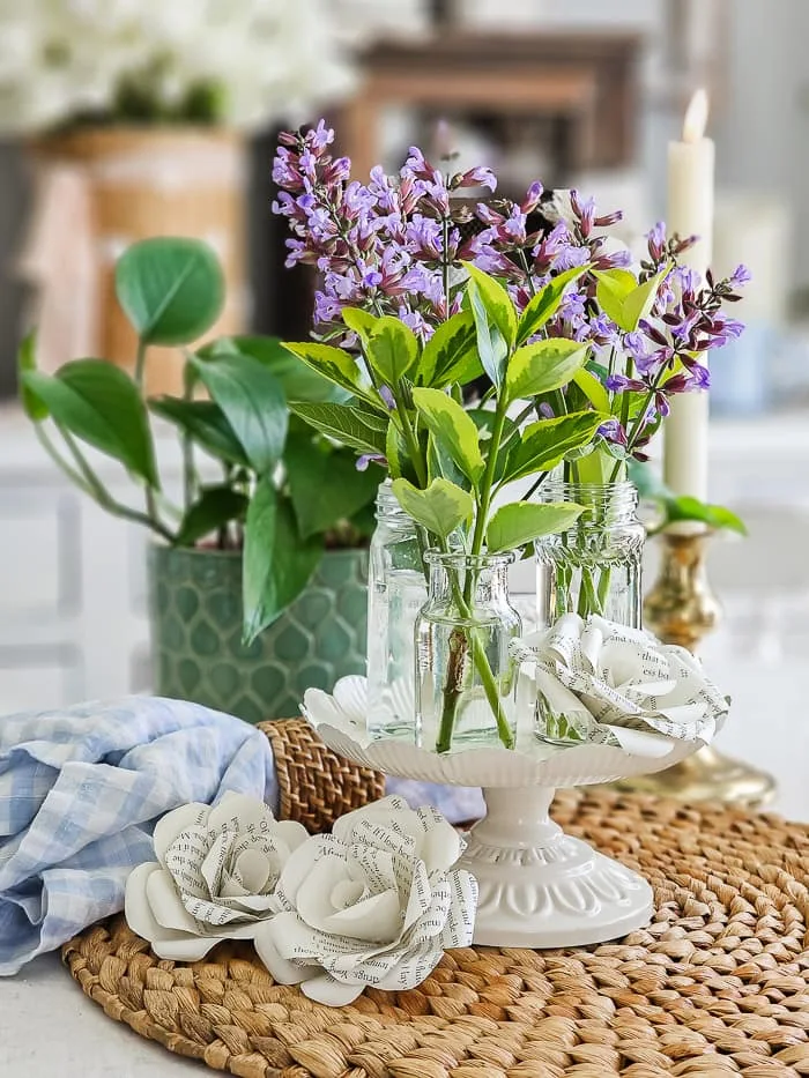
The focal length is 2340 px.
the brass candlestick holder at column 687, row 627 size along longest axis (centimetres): 15.9
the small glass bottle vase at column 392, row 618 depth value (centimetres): 114.1
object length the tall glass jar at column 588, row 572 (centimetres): 12.7
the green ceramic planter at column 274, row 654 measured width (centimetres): 11.9
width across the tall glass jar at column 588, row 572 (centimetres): 5.0
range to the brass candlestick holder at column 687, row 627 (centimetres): 138.9
